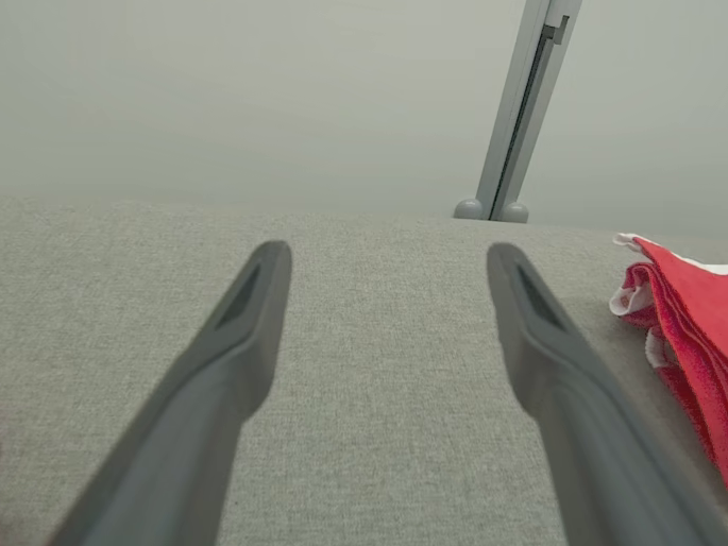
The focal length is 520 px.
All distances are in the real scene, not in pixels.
The straight-line distance between the point at <600, 21> and the point at <682, 382> is 51.4 cm.
In this photo, of the point at <682, 382> and the point at <600, 21>, the one closer to the camera is the point at <682, 382>.
The point at <225, 192> is at a depth of 71.3 cm.
The photo places the point at <74, 262> at a depth of 32.6 cm.
The point at <534, 207> is at a depth of 75.2 cm.
